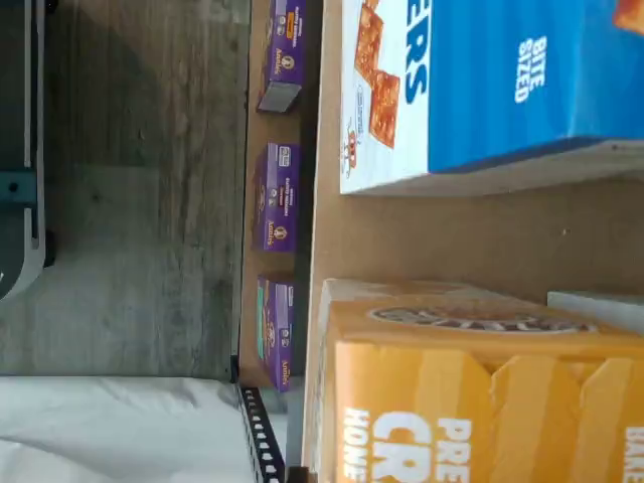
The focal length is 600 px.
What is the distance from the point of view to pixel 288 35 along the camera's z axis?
0.769 m

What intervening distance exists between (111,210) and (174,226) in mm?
102

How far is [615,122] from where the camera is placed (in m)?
0.117

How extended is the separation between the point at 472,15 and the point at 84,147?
0.931m

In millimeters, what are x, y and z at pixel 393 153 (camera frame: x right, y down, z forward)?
(24, -37, 230)

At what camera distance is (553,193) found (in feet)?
1.135

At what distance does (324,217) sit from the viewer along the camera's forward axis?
12.73 inches

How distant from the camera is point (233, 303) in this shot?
103.8cm

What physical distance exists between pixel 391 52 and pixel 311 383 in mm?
177

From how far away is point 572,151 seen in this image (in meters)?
0.137

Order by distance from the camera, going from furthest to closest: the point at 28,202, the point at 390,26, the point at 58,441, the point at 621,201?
1. the point at 58,441
2. the point at 28,202
3. the point at 621,201
4. the point at 390,26

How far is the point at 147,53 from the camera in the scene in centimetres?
99.9

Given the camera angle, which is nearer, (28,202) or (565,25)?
(565,25)

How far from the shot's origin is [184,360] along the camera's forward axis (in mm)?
1024

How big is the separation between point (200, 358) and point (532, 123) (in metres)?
0.958

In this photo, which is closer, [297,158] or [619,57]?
[619,57]

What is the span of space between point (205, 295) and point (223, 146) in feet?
0.834

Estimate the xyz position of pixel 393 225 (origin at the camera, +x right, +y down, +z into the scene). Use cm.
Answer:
(3.5, -1.4, 32.9)

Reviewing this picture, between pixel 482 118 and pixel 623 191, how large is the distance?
0.777ft

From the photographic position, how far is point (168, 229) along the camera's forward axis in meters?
1.013

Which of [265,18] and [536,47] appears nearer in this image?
[536,47]

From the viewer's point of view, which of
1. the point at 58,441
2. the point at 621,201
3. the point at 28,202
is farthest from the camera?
the point at 58,441

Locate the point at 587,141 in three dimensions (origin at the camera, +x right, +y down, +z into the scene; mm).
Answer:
(51, -22, 122)
